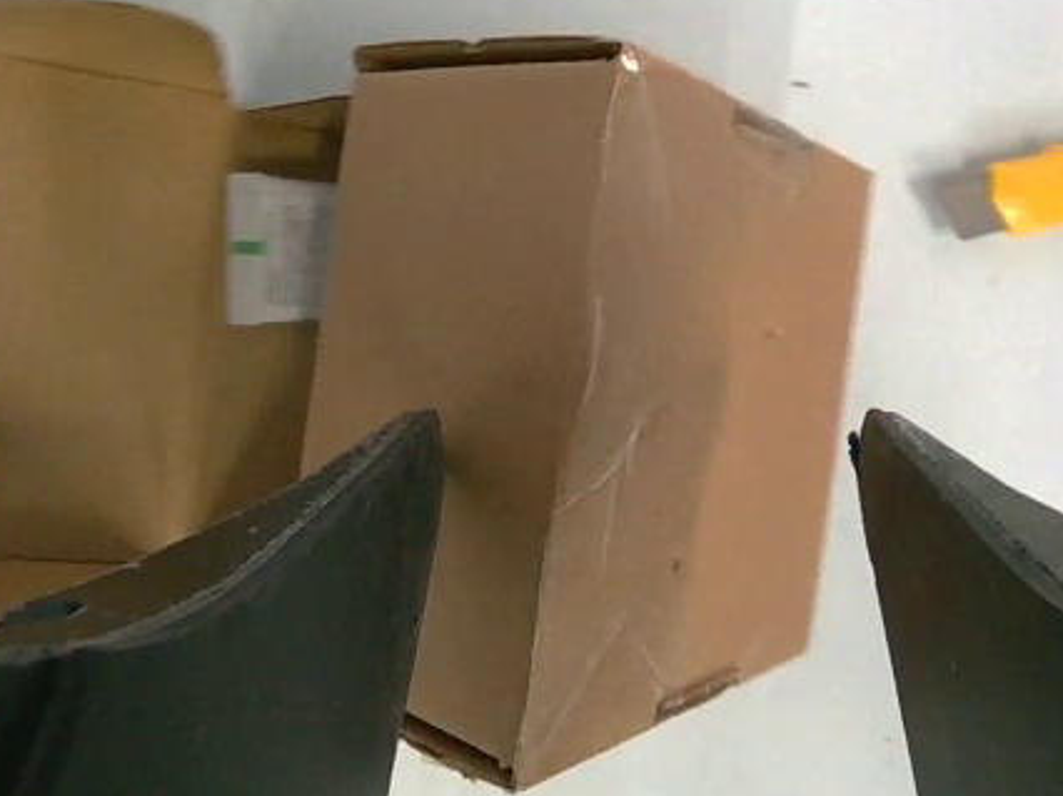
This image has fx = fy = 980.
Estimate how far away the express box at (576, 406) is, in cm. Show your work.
Actual span ~ 11.7 cm
Endpoints: (528, 786), (623, 44)
Span in the image = sqrt((623 - 528)**2 + (786 - 44)**2) = 748 px
Distance = focal length * actual span / span in the image = 980 * 11.7 / 748 = 15.3 cm
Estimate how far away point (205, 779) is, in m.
0.073
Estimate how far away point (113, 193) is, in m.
0.207
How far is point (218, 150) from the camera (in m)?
0.214
